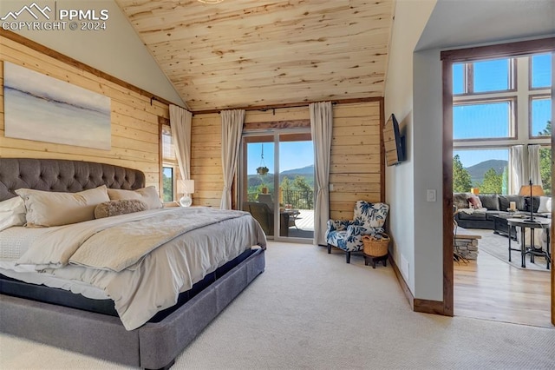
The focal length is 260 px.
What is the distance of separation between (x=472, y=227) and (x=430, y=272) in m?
5.36

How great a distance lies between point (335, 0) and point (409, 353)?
3.90 meters

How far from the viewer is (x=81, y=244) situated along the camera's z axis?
5.58 ft

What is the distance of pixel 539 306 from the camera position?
95.5 inches

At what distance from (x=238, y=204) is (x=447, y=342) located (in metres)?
4.19

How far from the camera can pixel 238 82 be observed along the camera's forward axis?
4777mm

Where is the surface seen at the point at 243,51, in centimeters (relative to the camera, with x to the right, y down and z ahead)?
(-56, -219, 420)

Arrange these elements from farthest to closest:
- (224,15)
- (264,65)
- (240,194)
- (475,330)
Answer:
(240,194) → (264,65) → (224,15) → (475,330)

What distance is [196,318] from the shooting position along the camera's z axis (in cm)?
193

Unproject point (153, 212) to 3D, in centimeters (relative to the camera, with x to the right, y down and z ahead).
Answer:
(-141, 31, 289)

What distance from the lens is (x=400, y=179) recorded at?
10.3 feet

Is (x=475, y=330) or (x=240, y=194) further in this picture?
(x=240, y=194)

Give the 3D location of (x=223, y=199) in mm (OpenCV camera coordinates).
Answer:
(-1128, 298, 5316)

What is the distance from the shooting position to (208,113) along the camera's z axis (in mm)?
5531

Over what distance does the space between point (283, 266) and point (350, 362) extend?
1998 mm

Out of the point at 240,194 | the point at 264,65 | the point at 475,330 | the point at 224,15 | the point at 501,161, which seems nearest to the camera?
the point at 475,330

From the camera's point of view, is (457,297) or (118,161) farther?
(118,161)

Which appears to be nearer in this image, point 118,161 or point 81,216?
point 81,216

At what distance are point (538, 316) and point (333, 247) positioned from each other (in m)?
2.61

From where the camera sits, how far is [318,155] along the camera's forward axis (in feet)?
15.8

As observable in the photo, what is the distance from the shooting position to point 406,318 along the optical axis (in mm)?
2258

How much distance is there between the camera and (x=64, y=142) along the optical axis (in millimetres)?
3148

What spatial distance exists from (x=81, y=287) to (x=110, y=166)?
2455 millimetres
